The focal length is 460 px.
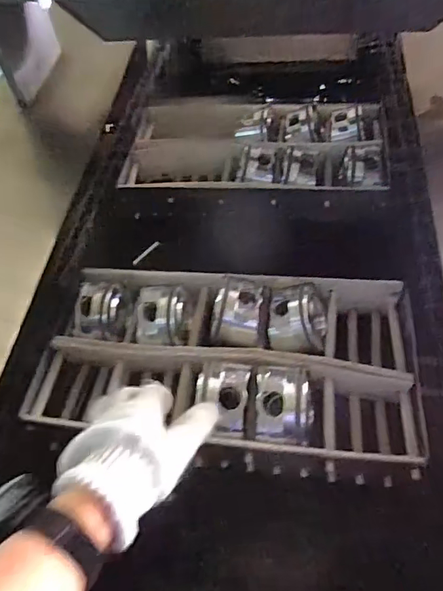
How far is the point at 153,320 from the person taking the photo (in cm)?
54.0

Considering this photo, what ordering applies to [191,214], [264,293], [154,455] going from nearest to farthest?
[154,455]
[264,293]
[191,214]

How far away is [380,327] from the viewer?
581 millimetres

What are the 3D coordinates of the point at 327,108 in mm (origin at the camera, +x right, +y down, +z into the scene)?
(178, -316, 779)

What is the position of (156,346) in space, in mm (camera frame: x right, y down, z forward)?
(-74, 59, 532)

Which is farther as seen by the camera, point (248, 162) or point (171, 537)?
point (171, 537)

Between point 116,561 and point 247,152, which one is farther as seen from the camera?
point 116,561

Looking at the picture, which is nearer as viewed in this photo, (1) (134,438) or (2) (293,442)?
(1) (134,438)

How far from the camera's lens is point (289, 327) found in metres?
0.522

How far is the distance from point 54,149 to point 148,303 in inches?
17.32

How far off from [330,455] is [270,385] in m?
0.086

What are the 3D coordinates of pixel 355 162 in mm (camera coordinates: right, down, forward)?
(193, -191, 664)

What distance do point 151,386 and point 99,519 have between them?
5.55 inches

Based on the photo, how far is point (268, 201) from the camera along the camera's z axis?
70.5cm

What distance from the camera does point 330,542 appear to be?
0.728 meters

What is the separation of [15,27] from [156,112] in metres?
0.276

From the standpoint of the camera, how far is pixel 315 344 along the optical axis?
20.51 inches

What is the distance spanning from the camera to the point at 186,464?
35.1 centimetres

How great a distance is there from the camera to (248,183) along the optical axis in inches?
27.94

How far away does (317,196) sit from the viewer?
68.6cm

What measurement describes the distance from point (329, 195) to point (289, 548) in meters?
0.566

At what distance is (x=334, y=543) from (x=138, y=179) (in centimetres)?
67.4

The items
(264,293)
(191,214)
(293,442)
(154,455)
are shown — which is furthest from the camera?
(191,214)
